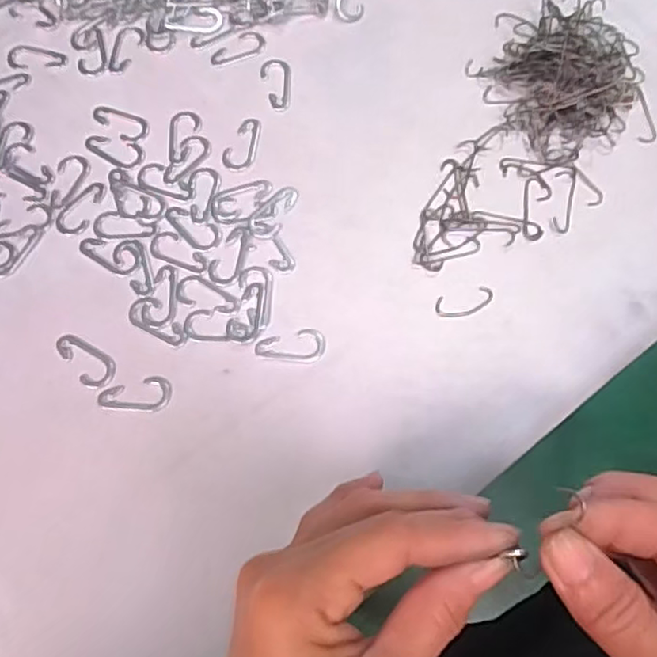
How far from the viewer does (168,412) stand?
332mm

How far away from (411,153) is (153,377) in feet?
0.654

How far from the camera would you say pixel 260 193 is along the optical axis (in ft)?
1.218

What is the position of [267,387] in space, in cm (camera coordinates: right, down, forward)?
(-3.2, 3.1, 33.7)

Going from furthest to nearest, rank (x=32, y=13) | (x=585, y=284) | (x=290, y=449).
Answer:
(x=32, y=13), (x=585, y=284), (x=290, y=449)

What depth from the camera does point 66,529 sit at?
0.308m

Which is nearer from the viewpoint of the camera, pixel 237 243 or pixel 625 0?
pixel 237 243

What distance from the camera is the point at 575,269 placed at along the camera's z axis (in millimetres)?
359

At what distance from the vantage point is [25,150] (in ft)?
1.232

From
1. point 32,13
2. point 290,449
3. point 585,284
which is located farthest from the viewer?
point 32,13

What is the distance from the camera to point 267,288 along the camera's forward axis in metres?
0.352

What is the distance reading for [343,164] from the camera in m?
0.379

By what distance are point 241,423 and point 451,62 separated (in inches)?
10.26

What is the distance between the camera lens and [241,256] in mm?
358

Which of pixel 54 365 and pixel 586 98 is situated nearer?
pixel 54 365

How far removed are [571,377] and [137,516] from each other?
0.235m

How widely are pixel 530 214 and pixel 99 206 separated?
251 mm

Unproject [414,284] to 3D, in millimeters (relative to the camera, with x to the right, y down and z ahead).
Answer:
(48, -25, 354)

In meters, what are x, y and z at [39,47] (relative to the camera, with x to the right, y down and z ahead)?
(-0.183, -0.178, 0.399)

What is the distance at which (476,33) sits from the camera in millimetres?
406

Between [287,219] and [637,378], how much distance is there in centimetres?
87.3

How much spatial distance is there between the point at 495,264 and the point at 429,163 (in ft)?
0.242
